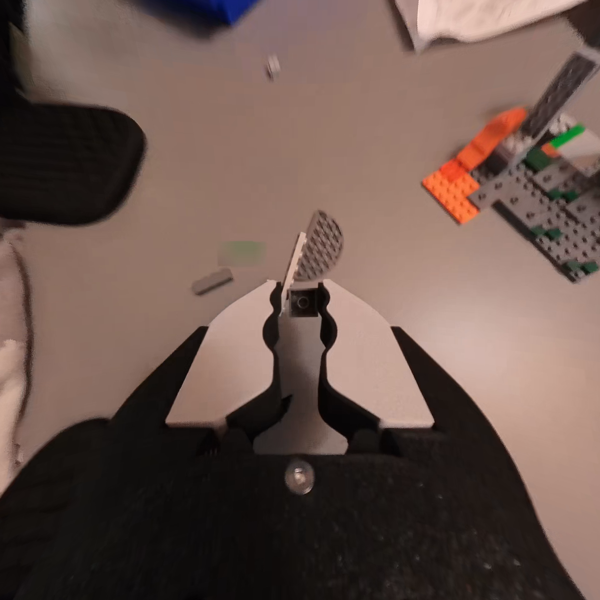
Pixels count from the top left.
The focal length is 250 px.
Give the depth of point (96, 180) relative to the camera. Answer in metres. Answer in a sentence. The distance between the lens and point (96, 180) is 0.227 metres.
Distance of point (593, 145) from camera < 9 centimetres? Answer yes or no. No
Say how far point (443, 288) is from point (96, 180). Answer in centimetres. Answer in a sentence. Taking depth into account, point (443, 288) and point (96, 180) are 31.0 centimetres apart.
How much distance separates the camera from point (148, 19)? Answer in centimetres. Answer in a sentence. From the viewpoint of this photo, point (148, 19) is 30.2 centimetres away.
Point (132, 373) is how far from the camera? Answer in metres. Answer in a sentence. From the viewpoint of this photo, point (132, 373) is 0.199 metres away.
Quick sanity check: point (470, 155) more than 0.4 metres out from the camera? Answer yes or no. No
